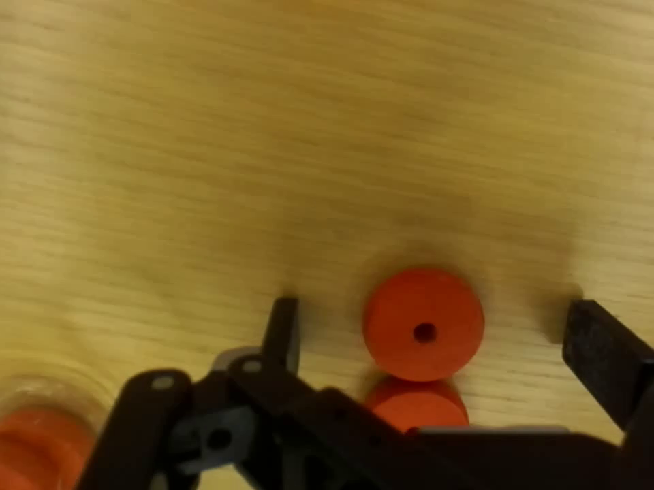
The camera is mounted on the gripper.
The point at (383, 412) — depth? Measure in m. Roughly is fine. Close to 0.16 m.
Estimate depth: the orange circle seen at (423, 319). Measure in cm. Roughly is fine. Around 15 cm.
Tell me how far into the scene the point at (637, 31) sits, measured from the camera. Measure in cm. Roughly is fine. 13 cm or so.
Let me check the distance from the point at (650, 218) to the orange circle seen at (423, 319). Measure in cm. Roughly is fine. ~7 cm
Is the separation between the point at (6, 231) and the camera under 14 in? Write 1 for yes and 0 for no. 1
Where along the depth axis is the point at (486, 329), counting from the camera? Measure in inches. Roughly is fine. Somewhere near 6 in.
